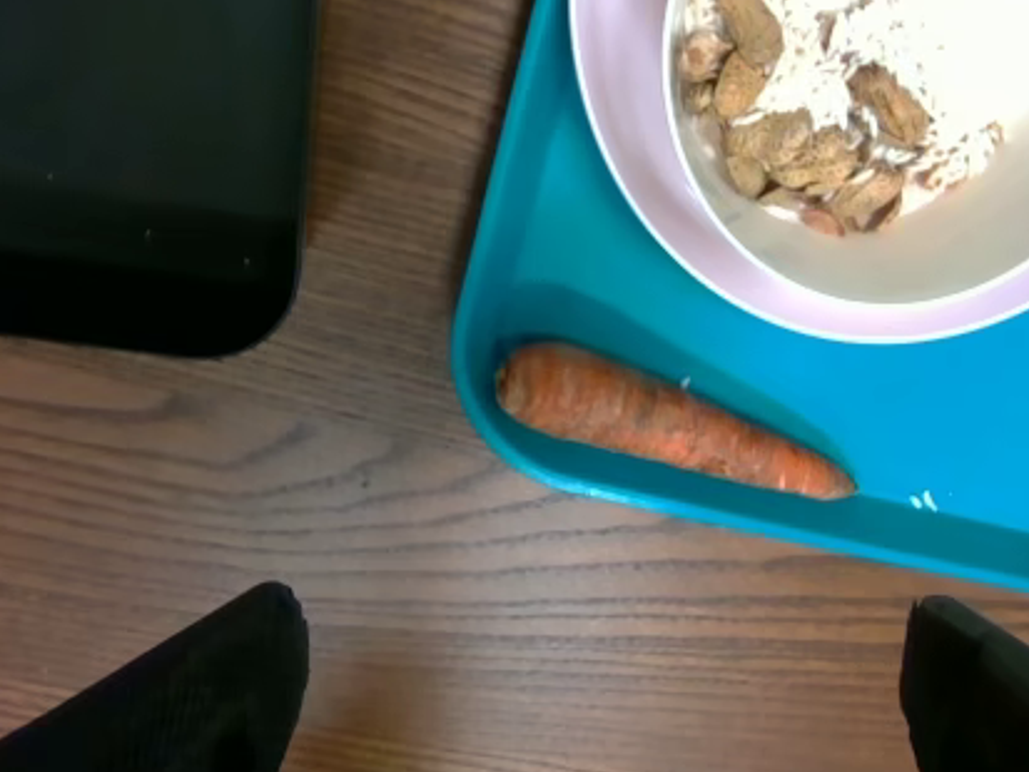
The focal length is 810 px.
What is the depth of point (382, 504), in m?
0.265
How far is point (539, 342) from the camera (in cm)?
23.6
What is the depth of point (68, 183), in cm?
22.1
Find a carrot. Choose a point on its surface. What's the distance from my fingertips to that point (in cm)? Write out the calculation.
Where the fingertips would meet: at (600, 627), depth ≈ 9.5 cm
Carrot: at (574, 397), depth ≈ 22.9 cm
Forward = object depth - fingertip depth = 22.9 - 9.5 = 13.4 cm
Right of the fingertips ≈ -0.9 cm
Down from the fingertips ≈ -1.8 cm
Straight-line distance = sqrt(forward^2 + right^2 + down^2) = sqrt(13.4^2 + (-0.9)^2 + (-1.8)^2) = 13.6 cm
